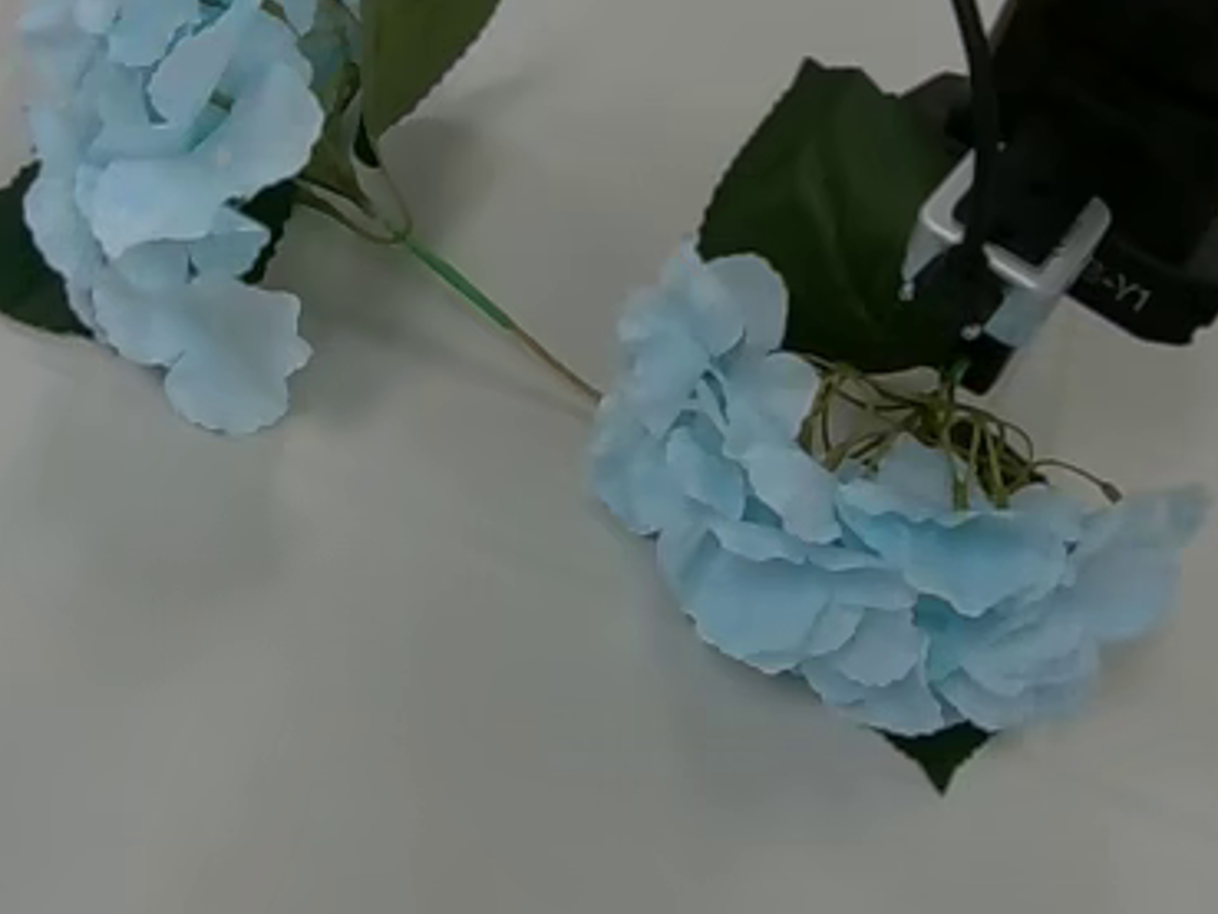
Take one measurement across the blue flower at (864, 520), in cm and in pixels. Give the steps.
Physical span: about 16.3 cm
Opposite edges: (615, 388), (1105, 649)
Span in pixels = sqrt((1105 - 615)^2 + (649 - 388)^2) = 555 px
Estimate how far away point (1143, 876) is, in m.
0.398
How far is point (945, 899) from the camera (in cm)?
37.1
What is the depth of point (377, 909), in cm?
31.6
